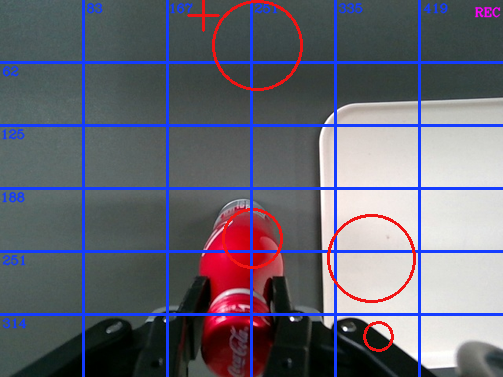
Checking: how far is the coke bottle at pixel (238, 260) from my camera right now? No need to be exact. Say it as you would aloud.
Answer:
fifteen centimetres
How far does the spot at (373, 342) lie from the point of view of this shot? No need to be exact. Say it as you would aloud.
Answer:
nine centimetres
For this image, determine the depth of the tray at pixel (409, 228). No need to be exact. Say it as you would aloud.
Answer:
thirty centimetres
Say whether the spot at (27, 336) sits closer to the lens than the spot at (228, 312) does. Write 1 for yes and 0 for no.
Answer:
0
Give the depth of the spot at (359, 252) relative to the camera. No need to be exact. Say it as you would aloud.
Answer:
thirty centimetres
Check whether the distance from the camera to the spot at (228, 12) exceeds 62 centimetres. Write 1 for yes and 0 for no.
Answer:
0
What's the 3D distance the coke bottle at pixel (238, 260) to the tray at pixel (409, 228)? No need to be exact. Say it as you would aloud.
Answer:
twenty-two centimetres
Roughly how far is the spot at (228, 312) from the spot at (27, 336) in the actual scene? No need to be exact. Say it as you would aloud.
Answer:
twenty-nine centimetres
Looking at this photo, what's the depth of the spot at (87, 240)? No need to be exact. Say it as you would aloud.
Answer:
twenty-nine centimetres
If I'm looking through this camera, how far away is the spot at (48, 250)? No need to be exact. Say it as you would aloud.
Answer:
twenty-eight centimetres
